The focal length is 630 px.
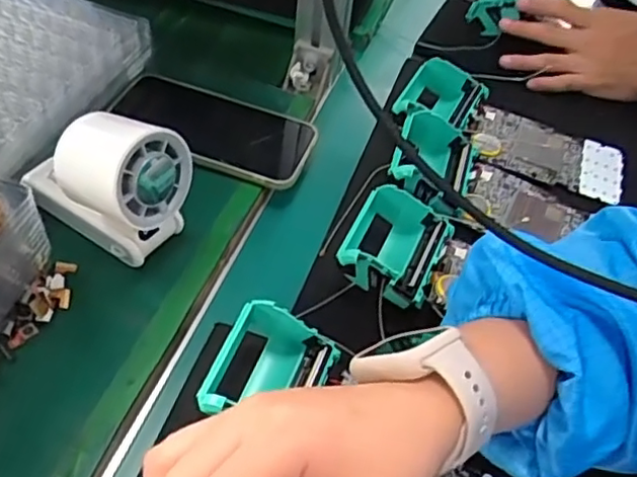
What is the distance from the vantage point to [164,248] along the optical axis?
42.8 centimetres

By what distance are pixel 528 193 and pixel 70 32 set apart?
40.8 centimetres

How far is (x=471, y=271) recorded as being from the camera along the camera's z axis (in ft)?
1.135

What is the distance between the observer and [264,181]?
47.3 centimetres

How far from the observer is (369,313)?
43.2 centimetres

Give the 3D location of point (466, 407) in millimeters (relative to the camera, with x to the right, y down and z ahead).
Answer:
(62, 71, 265)

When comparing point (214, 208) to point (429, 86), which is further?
point (429, 86)

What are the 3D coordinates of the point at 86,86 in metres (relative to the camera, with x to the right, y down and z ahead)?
(-0.187, -0.123, 0.508)

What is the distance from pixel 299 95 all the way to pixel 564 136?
0.235m

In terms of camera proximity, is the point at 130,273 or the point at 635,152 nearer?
the point at 130,273

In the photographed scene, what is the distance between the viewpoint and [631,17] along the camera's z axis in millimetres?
611

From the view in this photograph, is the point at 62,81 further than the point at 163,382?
Yes

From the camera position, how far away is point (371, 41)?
650 mm

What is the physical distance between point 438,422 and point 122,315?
224 millimetres

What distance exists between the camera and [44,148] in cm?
48.0

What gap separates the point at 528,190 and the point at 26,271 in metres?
0.368

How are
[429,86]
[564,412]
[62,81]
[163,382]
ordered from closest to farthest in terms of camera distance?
1. [564,412]
2. [163,382]
3. [62,81]
4. [429,86]

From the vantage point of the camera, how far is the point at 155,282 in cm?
41.2

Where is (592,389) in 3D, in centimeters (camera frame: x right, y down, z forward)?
(13.4, 7.4, 30.9)

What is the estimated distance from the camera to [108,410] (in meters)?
0.354

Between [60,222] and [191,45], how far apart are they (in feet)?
0.865

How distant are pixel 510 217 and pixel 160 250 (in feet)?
0.854

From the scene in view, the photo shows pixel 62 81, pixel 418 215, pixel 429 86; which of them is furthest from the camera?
pixel 429 86
